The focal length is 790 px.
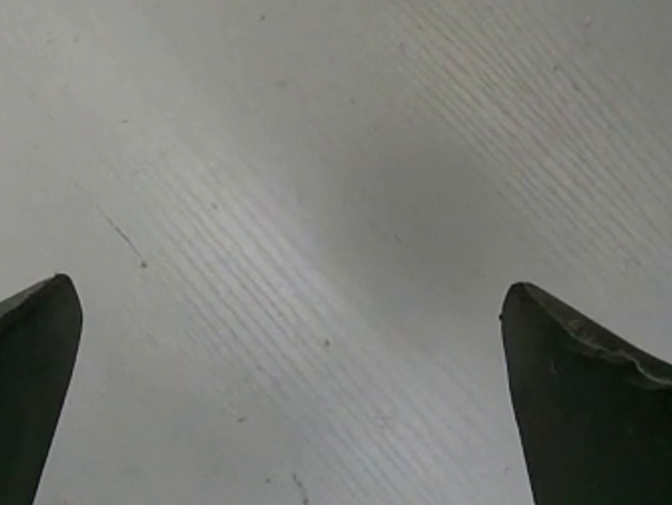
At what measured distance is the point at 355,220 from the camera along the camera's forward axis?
0.274 m

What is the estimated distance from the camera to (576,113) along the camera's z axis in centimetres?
25.9

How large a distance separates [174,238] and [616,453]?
21.1cm

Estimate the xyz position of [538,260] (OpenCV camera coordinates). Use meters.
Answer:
(0.068, 0.002, 0.267)

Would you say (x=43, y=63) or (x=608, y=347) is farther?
(x=43, y=63)

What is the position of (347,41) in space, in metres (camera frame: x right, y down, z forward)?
(0.004, -0.072, 0.265)

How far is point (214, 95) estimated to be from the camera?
0.900 ft

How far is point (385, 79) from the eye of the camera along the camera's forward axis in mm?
265

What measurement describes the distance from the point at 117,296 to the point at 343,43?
0.402ft

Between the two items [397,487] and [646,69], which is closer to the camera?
[646,69]

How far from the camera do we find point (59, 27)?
27.8 centimetres

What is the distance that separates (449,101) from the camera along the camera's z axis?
26.4cm

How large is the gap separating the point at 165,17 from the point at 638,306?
19.0 centimetres

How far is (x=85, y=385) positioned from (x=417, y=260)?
0.133m

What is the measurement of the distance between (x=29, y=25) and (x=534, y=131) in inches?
7.22

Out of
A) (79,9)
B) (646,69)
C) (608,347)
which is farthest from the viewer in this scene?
(79,9)

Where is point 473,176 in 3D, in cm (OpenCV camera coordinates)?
(4.6, -2.6, 26.6)

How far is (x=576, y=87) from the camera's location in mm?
257

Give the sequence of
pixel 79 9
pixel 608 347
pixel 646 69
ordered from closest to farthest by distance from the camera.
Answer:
pixel 608 347 → pixel 646 69 → pixel 79 9

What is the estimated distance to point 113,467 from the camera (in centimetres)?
29.9

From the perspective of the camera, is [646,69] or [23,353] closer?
[23,353]

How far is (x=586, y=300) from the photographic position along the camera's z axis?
267 mm
